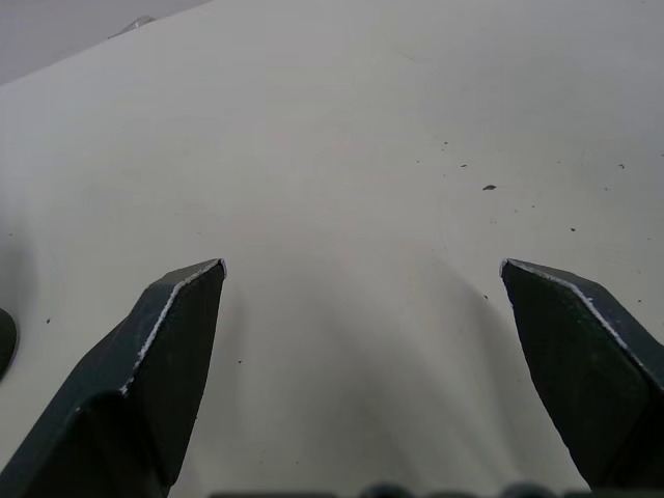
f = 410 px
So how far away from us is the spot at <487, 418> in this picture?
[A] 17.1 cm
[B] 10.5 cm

B

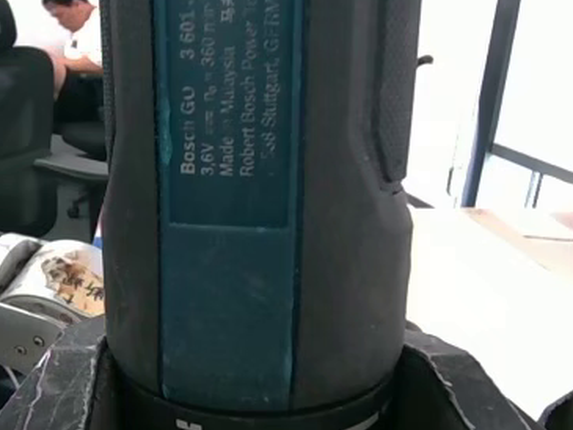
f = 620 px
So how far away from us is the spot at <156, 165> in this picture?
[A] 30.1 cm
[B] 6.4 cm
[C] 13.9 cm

B

